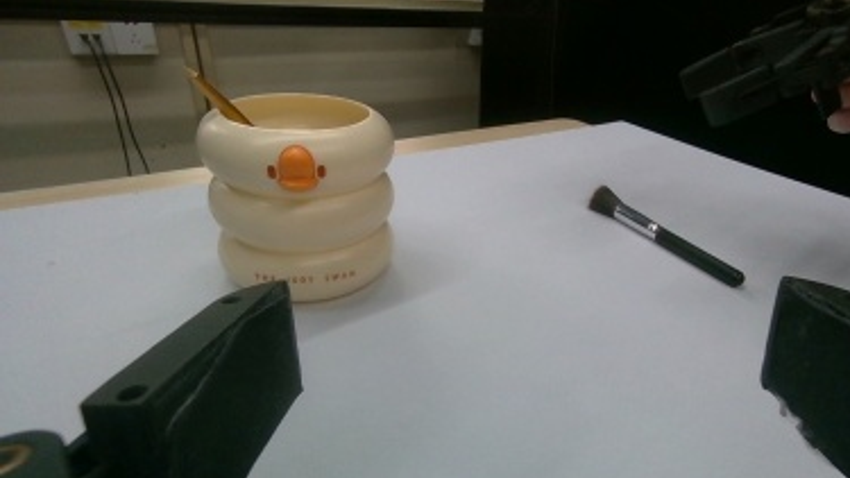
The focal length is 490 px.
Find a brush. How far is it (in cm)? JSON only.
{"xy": [667, 236], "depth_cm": 37.9}
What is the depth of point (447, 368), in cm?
24.7
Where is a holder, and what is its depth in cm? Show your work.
Location: (298, 198)
Opposite edges: (209, 189), (391, 189)
Size in pixels = 391 − 209 = 182 px
Actual size ≈ 9.5 cm
Distance from the camera = focal length × actual size / size in pixels = 490 × 9.5 / 182 = 25.6 cm
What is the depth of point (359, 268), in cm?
28.2
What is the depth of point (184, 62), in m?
1.274
